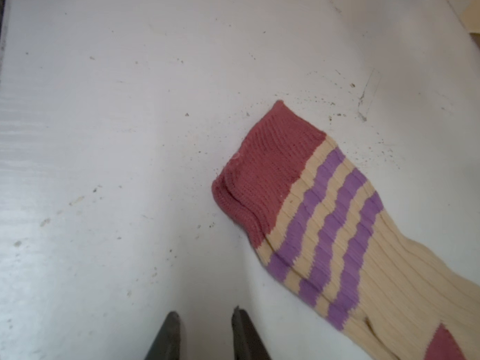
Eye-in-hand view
[INFO] gripper tip distance to the sock at (449, 340): 0.164 metres
